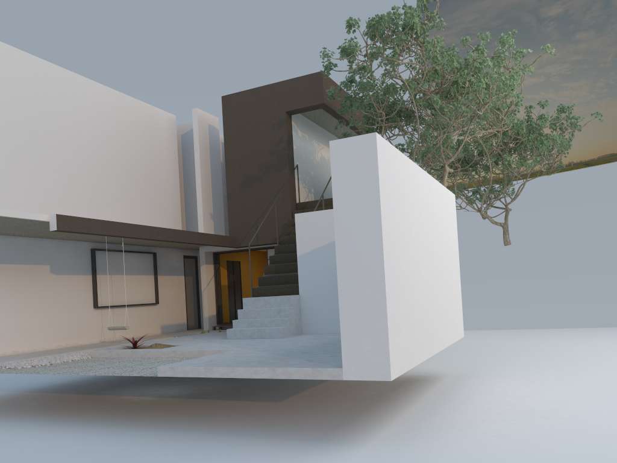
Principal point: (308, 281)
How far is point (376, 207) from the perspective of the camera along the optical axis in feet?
16.6

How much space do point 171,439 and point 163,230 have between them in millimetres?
5788

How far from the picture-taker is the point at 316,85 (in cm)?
1208

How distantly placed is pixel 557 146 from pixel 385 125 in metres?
6.23

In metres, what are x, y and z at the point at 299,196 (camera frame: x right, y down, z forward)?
(-0.22, -2.04, 12.77)

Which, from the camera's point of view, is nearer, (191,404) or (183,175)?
(191,404)

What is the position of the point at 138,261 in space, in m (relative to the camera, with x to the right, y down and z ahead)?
(-4.07, -0.47, 12.72)

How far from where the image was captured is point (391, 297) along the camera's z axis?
204 inches

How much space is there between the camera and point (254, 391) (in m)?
8.44

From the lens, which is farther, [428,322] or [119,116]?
[119,116]

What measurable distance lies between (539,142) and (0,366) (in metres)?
14.1

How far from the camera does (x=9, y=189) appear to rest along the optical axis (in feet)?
32.3

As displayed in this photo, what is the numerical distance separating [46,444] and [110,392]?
130 inches

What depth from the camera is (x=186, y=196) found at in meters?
15.0

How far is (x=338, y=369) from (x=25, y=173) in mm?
8094

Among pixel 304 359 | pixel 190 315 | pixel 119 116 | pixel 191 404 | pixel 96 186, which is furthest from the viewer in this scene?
pixel 190 315

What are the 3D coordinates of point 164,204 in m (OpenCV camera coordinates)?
(-3.72, -1.99, 13.72)

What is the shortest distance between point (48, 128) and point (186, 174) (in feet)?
15.4

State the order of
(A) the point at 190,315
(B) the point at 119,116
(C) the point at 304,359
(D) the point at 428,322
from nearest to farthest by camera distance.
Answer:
(C) the point at 304,359 → (D) the point at 428,322 → (B) the point at 119,116 → (A) the point at 190,315

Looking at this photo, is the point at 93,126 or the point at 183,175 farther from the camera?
the point at 183,175

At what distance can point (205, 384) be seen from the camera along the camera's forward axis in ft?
30.8

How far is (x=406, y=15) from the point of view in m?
8.13

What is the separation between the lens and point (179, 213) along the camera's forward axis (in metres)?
14.3
